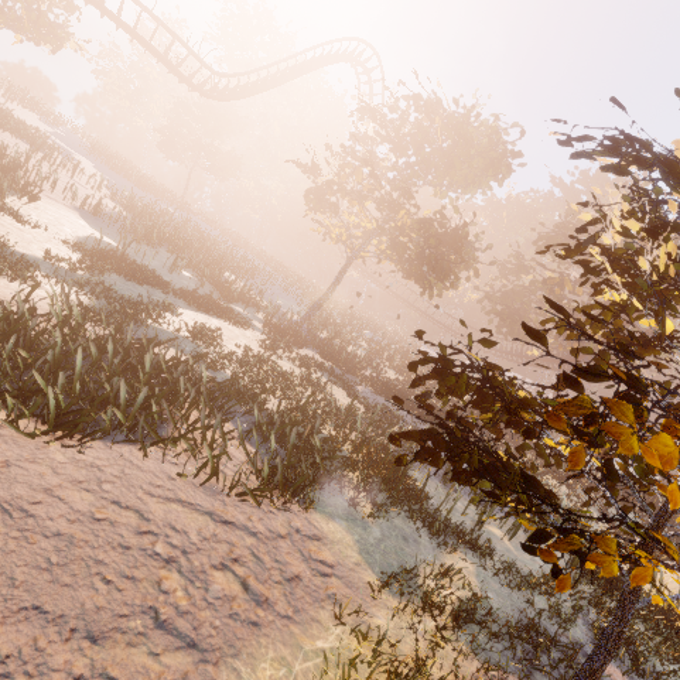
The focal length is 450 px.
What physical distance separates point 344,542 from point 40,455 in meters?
4.83

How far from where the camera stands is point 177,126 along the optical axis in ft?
165

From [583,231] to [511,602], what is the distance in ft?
22.7

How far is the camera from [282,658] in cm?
483

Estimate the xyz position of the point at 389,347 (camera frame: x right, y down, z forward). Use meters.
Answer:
(4.21, 0.80, 38.86)

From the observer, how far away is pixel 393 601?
6753 mm

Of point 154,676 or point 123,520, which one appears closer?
point 154,676

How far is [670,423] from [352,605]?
5.01 metres

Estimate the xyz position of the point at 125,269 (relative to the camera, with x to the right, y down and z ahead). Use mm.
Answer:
(-8422, -2668, 17975)

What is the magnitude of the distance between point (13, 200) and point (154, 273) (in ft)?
18.5

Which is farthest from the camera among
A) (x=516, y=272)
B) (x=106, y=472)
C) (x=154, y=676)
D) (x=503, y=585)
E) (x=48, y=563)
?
(x=516, y=272)

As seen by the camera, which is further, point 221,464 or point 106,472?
point 221,464

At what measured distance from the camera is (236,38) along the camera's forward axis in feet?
198

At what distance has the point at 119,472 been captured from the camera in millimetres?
6149

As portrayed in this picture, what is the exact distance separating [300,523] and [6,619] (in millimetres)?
4444

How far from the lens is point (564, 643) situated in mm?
7614

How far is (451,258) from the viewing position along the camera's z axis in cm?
2588

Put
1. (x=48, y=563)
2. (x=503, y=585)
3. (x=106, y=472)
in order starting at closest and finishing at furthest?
(x=48, y=563), (x=106, y=472), (x=503, y=585)

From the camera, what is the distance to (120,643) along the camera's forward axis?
3.98m

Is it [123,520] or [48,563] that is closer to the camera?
[48,563]

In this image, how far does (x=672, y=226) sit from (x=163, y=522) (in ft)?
21.1

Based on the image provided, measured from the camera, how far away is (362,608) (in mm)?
6264

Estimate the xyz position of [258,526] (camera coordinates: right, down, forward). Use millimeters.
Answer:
(-1271, 2907, 6736)
